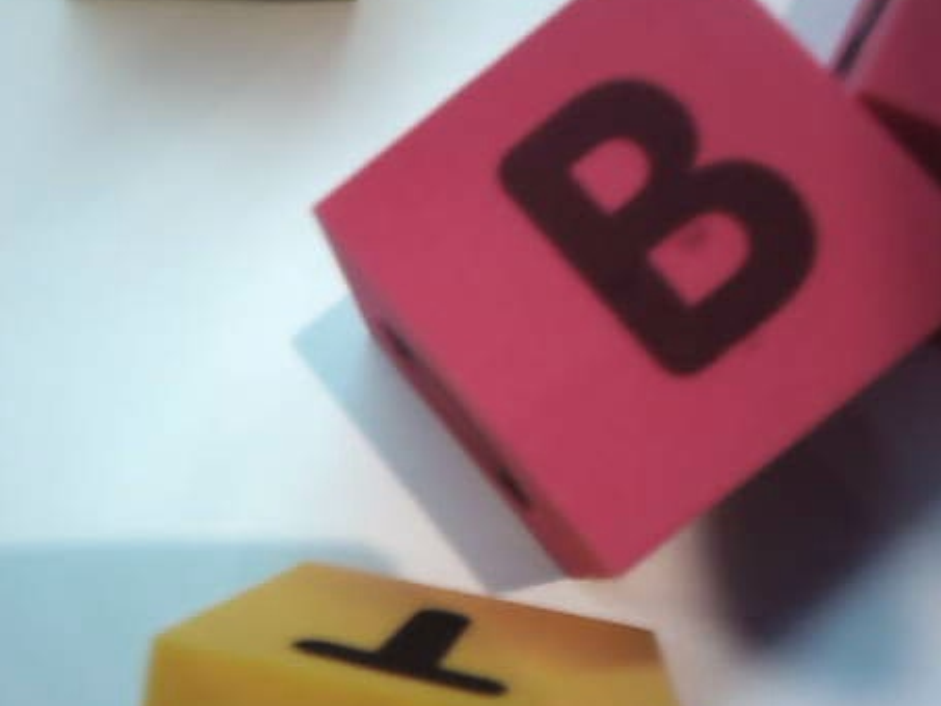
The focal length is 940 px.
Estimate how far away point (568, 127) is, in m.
0.10
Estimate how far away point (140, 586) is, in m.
0.15
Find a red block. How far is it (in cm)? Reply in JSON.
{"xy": [651, 248], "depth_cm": 9.5}
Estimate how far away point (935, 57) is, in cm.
9.5
